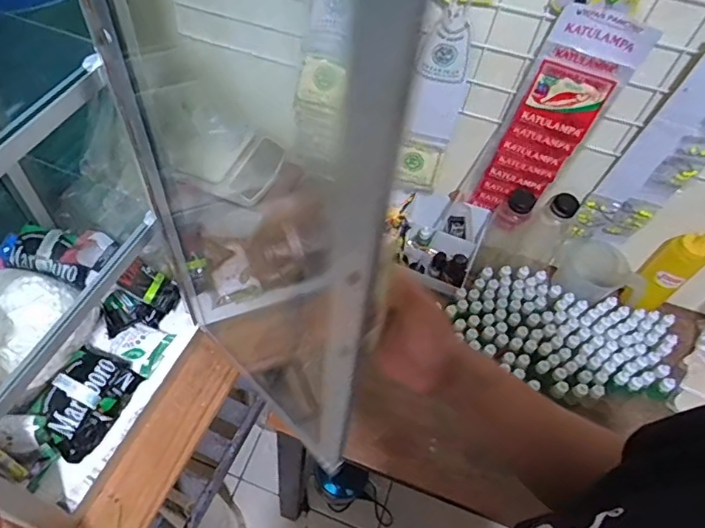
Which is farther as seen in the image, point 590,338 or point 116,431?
point 590,338

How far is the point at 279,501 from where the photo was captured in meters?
1.404

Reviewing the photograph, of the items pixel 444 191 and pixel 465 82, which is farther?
pixel 444 191

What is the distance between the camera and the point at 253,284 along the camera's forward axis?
0.790 metres

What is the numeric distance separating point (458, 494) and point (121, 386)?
516 millimetres

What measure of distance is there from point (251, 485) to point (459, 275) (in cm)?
86.4

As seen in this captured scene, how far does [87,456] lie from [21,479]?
0.075 meters

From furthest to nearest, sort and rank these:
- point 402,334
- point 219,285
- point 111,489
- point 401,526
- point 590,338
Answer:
point 401,526 → point 590,338 → point 219,285 → point 111,489 → point 402,334

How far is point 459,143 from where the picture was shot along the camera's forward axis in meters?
0.882

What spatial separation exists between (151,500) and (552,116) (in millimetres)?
750

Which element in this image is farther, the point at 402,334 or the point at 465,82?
the point at 465,82

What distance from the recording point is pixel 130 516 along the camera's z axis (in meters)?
0.656

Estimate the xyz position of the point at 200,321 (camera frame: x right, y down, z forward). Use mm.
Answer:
(-220, 83, 756)

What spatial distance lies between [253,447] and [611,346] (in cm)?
94.8

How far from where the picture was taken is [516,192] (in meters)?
0.887

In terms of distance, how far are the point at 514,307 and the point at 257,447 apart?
2.803 ft

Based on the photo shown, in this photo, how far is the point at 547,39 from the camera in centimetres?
71.4

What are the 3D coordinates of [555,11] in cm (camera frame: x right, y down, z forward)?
(25.5, -32.0, 69.7)

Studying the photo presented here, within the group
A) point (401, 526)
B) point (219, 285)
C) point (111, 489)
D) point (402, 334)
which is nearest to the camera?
point (402, 334)

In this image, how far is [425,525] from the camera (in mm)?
1403

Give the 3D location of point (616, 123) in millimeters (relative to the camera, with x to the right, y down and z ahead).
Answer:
(364, -195, 772)

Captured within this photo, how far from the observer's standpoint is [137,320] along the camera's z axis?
72.8cm

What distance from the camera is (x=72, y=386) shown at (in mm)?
635
